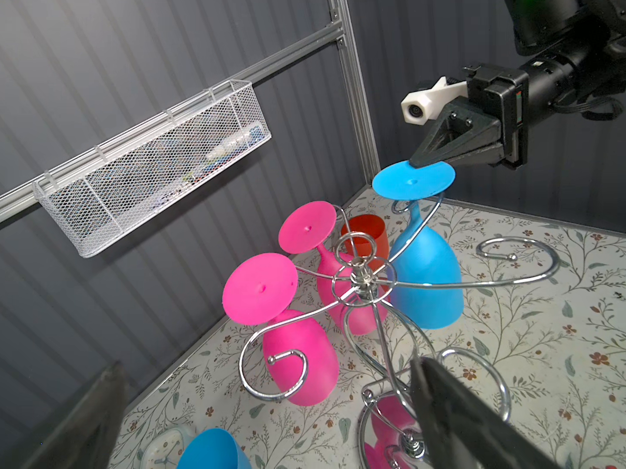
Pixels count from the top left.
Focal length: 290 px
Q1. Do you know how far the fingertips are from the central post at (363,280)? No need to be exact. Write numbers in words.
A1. One hundred seventy-seven millimetres.

